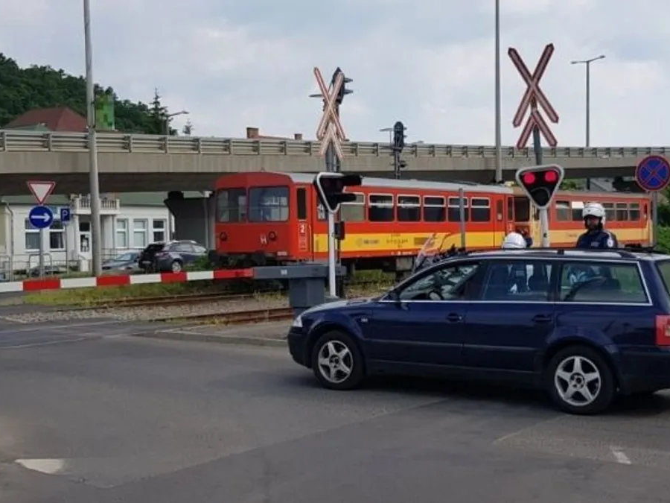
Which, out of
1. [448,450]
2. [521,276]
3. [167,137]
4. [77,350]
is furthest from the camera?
[167,137]

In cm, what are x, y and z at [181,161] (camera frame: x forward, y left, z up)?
(4500, 668, 391)

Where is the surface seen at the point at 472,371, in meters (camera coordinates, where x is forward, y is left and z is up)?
(10.22, -1.35, -1.18)

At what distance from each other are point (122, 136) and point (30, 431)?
3495 centimetres

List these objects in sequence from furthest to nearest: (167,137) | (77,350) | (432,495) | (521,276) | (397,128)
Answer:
(167,137), (397,128), (77,350), (521,276), (432,495)

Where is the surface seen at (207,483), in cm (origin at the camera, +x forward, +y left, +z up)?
(723, 89, -162)

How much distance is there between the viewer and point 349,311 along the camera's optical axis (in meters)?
11.1

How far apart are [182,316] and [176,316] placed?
0.61 feet

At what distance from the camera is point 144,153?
143ft

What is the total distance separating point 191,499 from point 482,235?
2714cm

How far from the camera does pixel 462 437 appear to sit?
865 cm

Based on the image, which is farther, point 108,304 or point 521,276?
point 108,304

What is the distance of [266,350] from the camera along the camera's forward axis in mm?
14874

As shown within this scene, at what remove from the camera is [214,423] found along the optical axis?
9.44m

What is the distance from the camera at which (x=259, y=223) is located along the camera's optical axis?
2712 centimetres

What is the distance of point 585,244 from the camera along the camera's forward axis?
38.0 ft

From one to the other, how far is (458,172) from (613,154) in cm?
1495

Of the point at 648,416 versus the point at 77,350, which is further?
the point at 77,350

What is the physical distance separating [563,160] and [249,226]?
41.6 m

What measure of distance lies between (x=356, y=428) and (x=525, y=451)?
5.35 feet

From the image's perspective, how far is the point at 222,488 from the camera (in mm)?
7080

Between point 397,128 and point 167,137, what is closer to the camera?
point 397,128

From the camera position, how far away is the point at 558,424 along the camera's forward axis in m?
9.21
